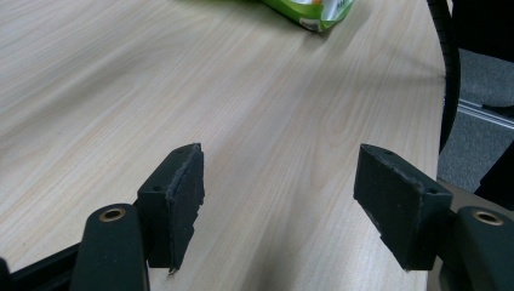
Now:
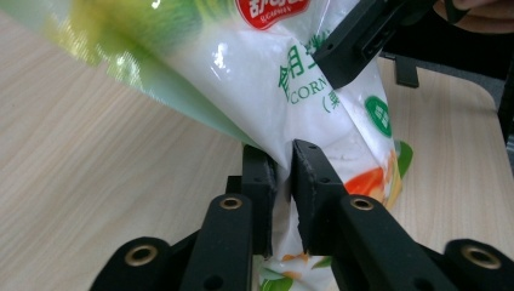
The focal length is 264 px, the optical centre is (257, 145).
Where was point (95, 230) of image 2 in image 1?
[164, 35]
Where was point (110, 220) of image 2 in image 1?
[173, 31]
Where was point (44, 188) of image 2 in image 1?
[133, 17]
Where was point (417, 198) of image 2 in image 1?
[374, 40]
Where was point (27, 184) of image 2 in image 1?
[123, 15]
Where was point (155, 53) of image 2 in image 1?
out of view
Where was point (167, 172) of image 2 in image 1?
[208, 16]
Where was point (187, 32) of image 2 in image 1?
out of view
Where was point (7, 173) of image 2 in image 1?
[111, 10]
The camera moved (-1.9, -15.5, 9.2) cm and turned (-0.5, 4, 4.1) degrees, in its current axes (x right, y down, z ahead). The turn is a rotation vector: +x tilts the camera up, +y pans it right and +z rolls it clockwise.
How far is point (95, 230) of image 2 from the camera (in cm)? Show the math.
In image 1: (164, 35)
Lens distortion: small
With the camera's turn undone = (164, 35) rotated by (0.5, -4, -4.1) degrees = (134, 37)
Disparity in y = 37 - 230 = -193 px
Pixels from centre = 37 - 145 = -108 px
Depth = (focal length * move down - pixels from centre * move ahead) / disparity = (264 * (-15.5) - (-108) * 9.2) / (-193) = (-4092 - (-993.6)) / (-193) = -3098.4 / (-193) = 16.1 cm
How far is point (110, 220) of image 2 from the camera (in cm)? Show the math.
In image 1: (173, 31)
Lens distortion: small
With the camera's turn undone = (173, 31) rotated by (0.5, -4, -4.1) degrees = (143, 32)
Disparity in y = 32 - 220 = -188 px
Pixels from centre = 32 - 145 = -113 px
Depth = (focal length * move down - pixels from centre * move ahead) / disparity = (264 * (-15.5) - (-113) * 9.2) / (-188) = (-4092 - (-1039.6)) / (-188) = -3052.4 / (-188) = 16.2 cm
